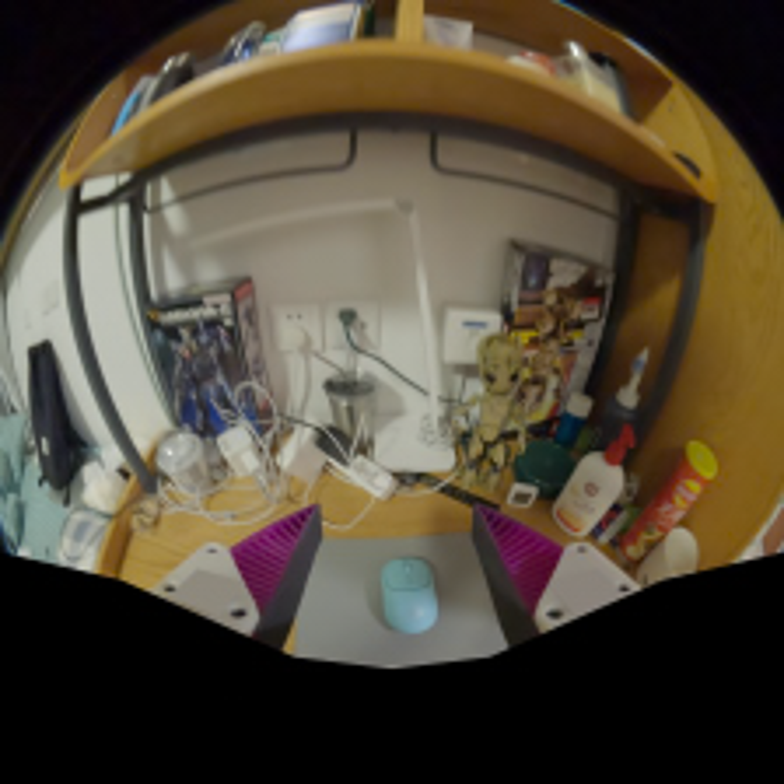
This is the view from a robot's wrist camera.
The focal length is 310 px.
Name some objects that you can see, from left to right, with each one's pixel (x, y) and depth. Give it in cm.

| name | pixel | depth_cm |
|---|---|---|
| clear plastic cup | [180, 456] | 39.8 |
| model kit box | [204, 337] | 41.2 |
| white power adapter | [236, 446] | 46.3 |
| white power adapter | [299, 456] | 44.2 |
| gray mouse pad | [341, 603] | 31.3 |
| silver metal tumbler | [351, 400] | 46.7 |
| white power strip | [362, 470] | 46.1 |
| light blue computer mouse | [407, 586] | 30.8 |
| model kit box | [554, 302] | 41.6 |
| white pump bottle | [593, 488] | 33.3 |

